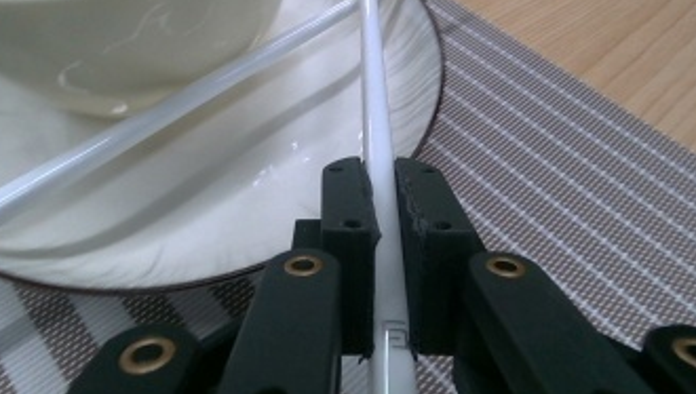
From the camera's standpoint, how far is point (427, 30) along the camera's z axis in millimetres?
167

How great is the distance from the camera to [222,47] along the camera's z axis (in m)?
0.14

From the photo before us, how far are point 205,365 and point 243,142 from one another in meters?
0.11

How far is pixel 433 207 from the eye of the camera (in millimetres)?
89

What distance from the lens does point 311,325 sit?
62 mm

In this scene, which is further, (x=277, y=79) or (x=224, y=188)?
(x=277, y=79)

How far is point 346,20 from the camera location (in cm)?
19.6

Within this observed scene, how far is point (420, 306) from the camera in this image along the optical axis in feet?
0.27

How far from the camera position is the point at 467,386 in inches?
3.01

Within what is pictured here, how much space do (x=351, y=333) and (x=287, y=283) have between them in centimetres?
2.0

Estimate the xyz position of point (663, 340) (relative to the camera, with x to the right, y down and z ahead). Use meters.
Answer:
(0.042, 0.019, 0.061)

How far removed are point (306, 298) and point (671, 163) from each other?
0.569 feet

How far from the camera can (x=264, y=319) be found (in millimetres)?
64

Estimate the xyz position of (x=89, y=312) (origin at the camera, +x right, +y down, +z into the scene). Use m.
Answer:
(-0.078, 0.035, 0.137)

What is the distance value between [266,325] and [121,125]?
0.321ft

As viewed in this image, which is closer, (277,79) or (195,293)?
(195,293)

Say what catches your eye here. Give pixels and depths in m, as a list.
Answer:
- bowl [112, 24]: 0.110 m
- plate [218, 194]: 0.155 m

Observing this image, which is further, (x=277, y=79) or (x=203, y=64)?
(x=277, y=79)
